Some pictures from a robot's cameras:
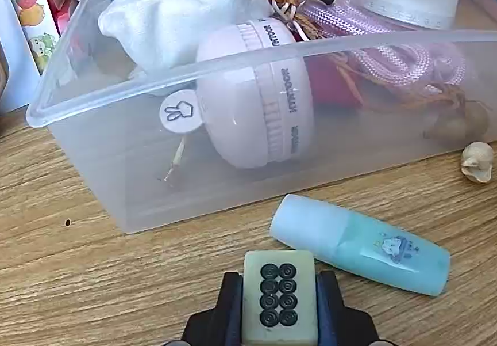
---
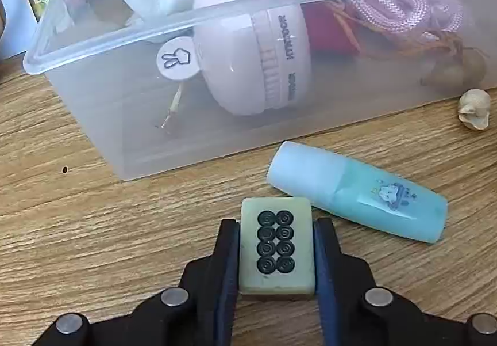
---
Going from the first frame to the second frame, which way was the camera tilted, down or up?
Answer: down
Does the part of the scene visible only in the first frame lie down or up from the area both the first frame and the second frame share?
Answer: up
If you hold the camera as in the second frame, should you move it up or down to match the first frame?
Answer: up
